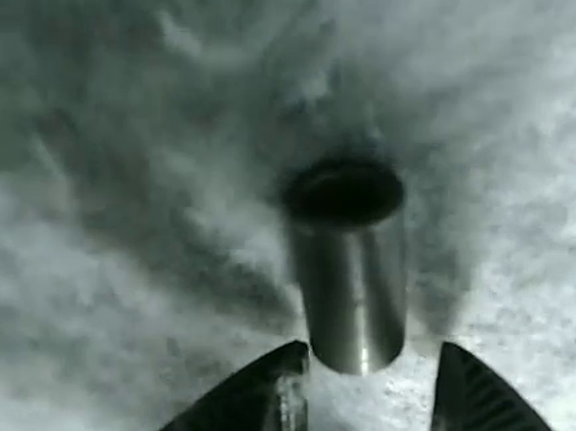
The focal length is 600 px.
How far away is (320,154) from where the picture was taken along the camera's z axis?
0.316 feet

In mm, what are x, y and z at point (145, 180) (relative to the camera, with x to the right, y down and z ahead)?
(-24, -6, 104)

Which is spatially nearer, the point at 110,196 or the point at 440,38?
the point at 440,38

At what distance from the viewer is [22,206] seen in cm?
11.1

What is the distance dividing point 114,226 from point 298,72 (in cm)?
4.5

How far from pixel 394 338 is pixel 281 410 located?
0.02 meters

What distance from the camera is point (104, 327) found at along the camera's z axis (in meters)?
0.13

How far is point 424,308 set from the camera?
0.11 metres

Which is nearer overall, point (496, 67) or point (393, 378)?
point (496, 67)

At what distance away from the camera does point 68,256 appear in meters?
0.12

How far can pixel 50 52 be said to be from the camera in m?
0.09

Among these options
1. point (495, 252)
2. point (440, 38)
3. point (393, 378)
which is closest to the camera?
point (440, 38)

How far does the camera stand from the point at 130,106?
9.6 cm

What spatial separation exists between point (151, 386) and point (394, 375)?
56mm

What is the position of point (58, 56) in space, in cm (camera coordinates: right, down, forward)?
(-3.3, -2.3, 9.3)

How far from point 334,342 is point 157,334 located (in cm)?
4.3

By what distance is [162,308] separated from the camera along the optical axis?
12.3cm

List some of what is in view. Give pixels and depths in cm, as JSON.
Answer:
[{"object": "sleeve", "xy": [345, 263], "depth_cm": 9.1}]
